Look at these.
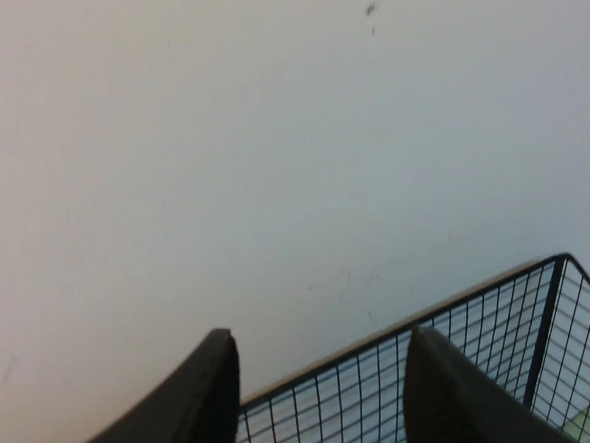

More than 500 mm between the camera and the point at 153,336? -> no
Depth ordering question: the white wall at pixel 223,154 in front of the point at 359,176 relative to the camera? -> yes
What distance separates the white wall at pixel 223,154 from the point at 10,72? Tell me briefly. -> Close to 76 mm.
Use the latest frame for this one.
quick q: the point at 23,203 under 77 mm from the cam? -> no
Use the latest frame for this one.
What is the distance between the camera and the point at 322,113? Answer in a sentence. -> I'd say 232 mm.
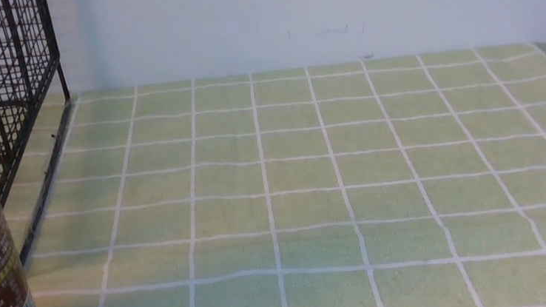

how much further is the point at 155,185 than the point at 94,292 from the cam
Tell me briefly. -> Approximately 91 mm.
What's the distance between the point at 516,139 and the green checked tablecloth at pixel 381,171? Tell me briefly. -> roughly 98 mm
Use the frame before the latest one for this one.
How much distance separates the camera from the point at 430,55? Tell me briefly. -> About 249 mm from the camera.
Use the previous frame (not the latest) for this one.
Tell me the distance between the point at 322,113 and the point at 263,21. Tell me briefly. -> 46 mm or so.
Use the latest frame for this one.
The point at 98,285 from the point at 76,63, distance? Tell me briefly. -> Approximately 272 mm.
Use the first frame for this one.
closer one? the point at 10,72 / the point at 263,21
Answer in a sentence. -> The nearer one is the point at 10,72.
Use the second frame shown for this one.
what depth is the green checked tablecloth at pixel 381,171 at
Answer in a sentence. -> The green checked tablecloth at pixel 381,171 sits about 448 mm away.
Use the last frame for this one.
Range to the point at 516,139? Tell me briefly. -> Estimated at 469 mm.
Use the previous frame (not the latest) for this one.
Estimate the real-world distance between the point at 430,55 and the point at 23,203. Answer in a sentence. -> They're about 177 mm apart.
